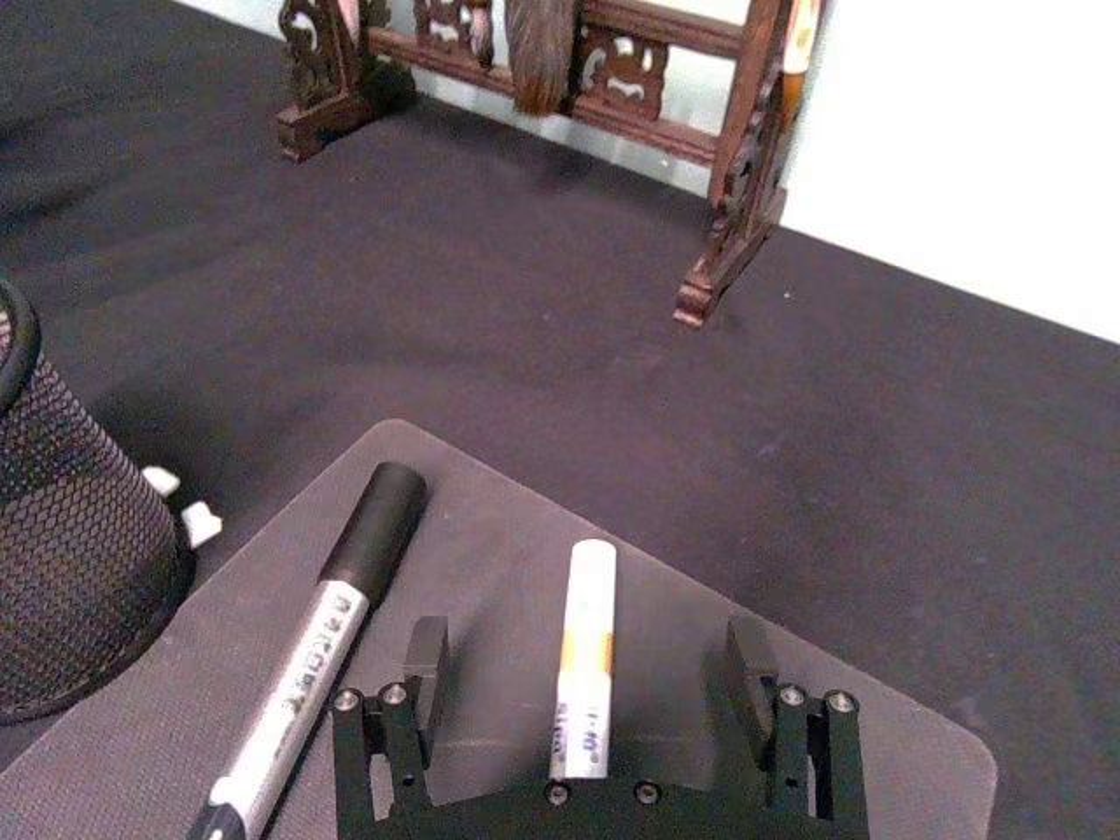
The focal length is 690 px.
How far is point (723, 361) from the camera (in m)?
0.29
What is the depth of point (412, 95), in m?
0.44
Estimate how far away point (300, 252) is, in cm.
33.7
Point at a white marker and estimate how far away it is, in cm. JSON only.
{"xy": [581, 730], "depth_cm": 18.1}
